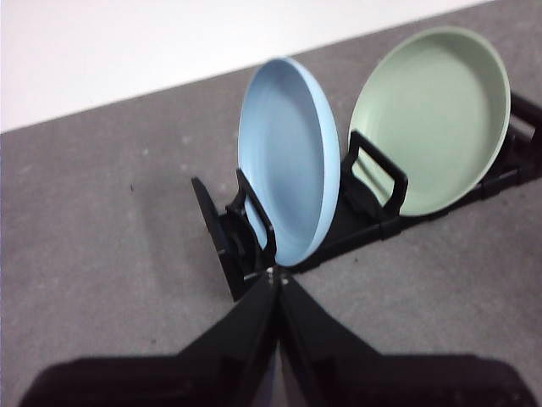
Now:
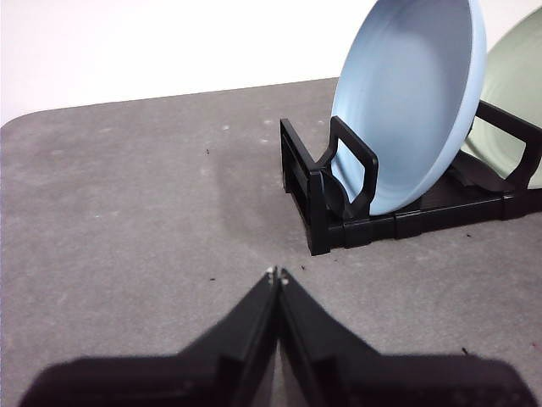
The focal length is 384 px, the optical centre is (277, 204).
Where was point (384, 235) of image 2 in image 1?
[291, 272]
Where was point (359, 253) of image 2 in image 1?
hidden
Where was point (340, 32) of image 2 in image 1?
[245, 22]
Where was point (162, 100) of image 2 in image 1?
[75, 118]
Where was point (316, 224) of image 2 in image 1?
[233, 280]
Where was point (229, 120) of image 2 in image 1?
[147, 141]
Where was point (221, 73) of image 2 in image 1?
[131, 79]
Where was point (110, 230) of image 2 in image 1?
[55, 301]
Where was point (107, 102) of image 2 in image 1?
[19, 126]
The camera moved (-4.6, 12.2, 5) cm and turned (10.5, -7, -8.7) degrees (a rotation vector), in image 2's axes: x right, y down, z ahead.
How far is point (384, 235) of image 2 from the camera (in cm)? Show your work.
Match in image 1: (291, 272)
Lens distortion: small
Without the rotation = (291, 272) rotated by (-10.5, 7, 8.7) degrees = (324, 354)
Shift in y = 354 − 235 = 119 px
Pixels from centre = 354 − 204 = 150 px
Depth = (focal length × move down − pixels from centre × move ahead) ÷ shift = (384 × 12.2 − 150 × 5) ÷ 119 = (4684.8 − 750) ÷ 119 = 3934.8 ÷ 119 = 33.1 cm
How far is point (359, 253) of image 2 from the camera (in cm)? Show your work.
Match in image 1: hidden, so can't triangulate
Depth ≈ 32.0 cm
